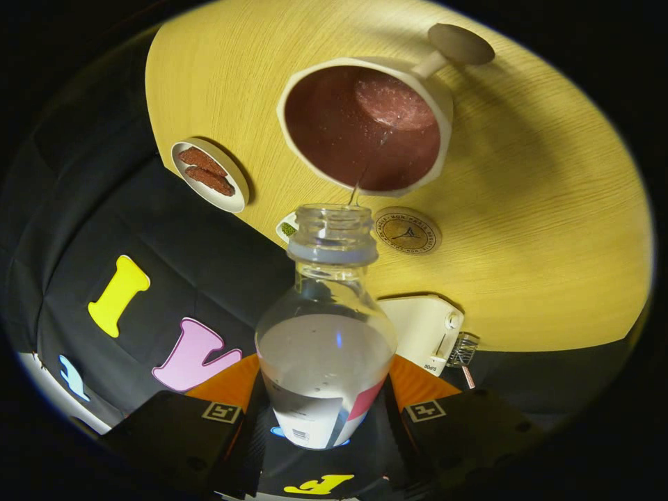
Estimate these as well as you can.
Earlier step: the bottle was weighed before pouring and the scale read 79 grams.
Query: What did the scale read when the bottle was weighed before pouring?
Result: The scale read 79 grams.
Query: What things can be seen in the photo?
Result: Clear bottle, cup-like vessel with a handle, white dish with brown pieces, round coaster, colourful letters, yellowish table, black cloth
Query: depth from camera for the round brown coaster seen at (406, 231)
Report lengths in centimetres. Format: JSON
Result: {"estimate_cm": 29.5}
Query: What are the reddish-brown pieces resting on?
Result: A small white oval dish
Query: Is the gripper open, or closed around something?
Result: Closed around something
